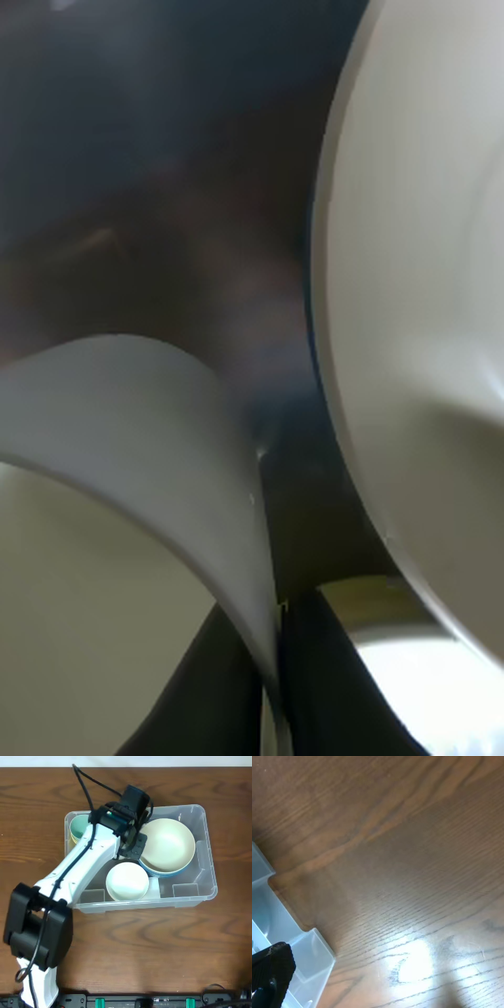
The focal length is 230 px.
Lateral offset, tool tip to the container @ (261, 917)? A rough figure will do.
201 mm left
What is the projected distance from the fingertips to the container @ (261, 917) along the approach direction? A rough figure will do.
205 mm
